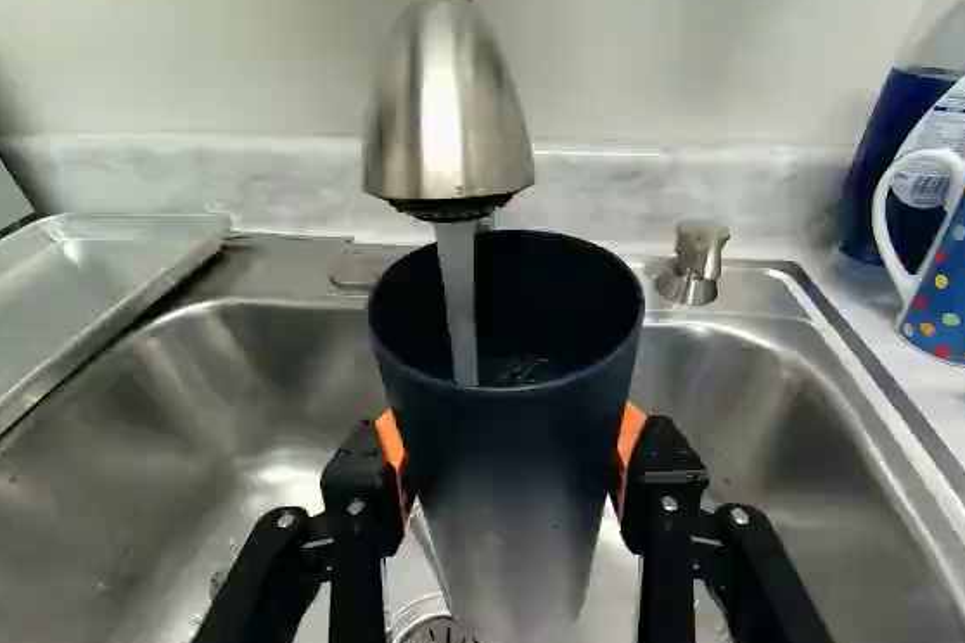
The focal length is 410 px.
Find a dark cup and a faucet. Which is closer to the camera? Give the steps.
Dark cup: at (540, 305), depth ≈ 16.6 cm
Faucet: at (690, 273), depth ≈ 34.0 cm
Comparison: 16.6 < 34.0
Closer: dark cup
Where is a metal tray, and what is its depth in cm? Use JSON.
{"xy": [45, 296], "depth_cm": 37.3}
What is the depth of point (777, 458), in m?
0.309
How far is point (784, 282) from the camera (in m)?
0.366
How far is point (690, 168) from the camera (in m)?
0.378
